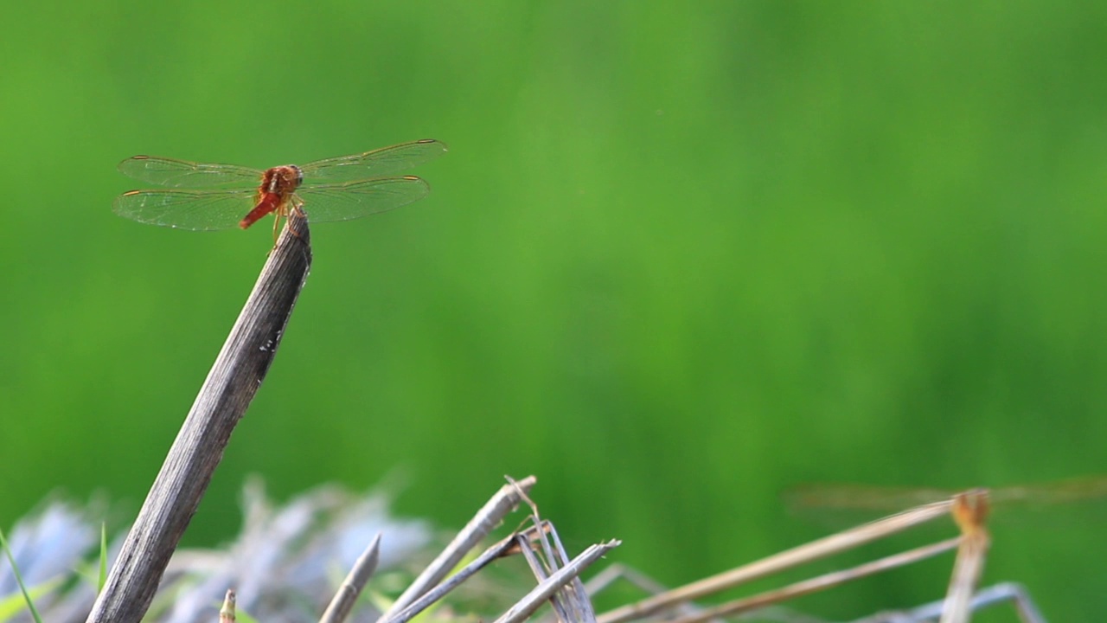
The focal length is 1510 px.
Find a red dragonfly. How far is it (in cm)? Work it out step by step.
Location: (272, 188)
Edges: (115, 201), (445, 150)
Span in the image = √((445 − 115)² + (201 − 150)²) = 334 px
True span ≈ 6.3 cm
Depth = focal length × true span ÷ span in the image = 1510 × 6.3 ÷ 334 = 28.5 cm
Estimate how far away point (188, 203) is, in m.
0.285
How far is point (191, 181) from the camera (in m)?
0.289
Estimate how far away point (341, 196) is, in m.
0.285
